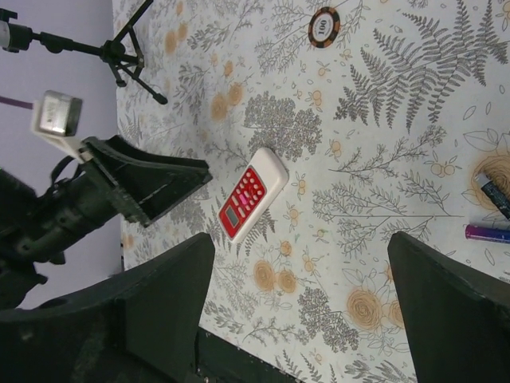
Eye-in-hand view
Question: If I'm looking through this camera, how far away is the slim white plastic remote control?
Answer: About 40.4 cm

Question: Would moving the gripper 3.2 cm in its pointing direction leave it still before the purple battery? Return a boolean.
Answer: True

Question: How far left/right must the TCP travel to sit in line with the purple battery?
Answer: Right: 13.8 cm

